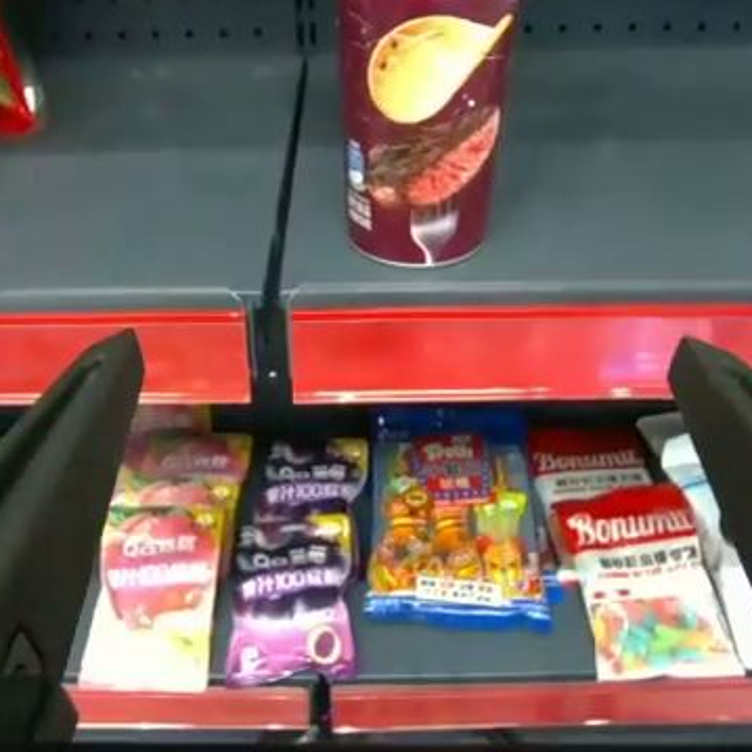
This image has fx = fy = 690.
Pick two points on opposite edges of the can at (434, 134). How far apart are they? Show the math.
Actual size ≈ 6.0 cm
Edge pixels: (344, 134), (497, 134)
Size in pixels = 497 - 344 = 153 px
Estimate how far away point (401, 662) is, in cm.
58.8
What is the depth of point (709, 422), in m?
0.115
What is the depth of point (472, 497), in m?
0.663
